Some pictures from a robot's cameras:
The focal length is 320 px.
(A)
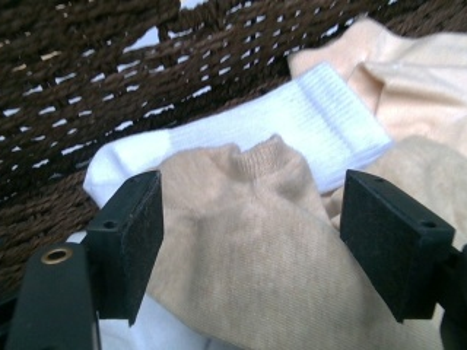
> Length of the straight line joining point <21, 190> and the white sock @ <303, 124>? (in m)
0.164
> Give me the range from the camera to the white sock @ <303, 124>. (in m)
0.173
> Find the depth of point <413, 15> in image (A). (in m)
0.220
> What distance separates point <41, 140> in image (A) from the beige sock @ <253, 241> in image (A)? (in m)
0.127
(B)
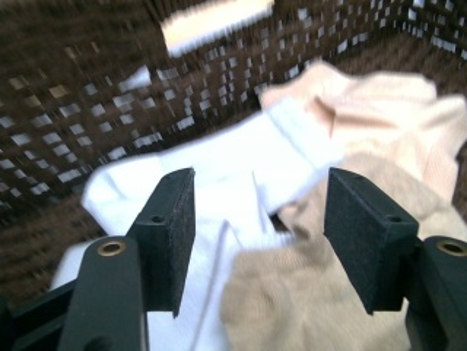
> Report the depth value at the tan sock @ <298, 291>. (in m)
0.147
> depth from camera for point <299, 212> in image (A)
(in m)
0.108
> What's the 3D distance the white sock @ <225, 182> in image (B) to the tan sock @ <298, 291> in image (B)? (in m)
0.071
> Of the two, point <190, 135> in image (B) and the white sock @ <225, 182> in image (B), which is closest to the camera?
white sock @ <225, 182> in image (B)
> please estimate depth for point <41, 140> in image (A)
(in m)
0.160
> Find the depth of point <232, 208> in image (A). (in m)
0.115
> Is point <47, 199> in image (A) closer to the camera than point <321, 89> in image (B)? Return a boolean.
true
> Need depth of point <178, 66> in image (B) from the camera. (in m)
0.186
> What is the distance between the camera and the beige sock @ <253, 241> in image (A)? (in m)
0.104
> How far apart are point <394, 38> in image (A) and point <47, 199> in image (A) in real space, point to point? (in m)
0.231
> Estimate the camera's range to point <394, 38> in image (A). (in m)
0.204
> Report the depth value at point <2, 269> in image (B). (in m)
0.171
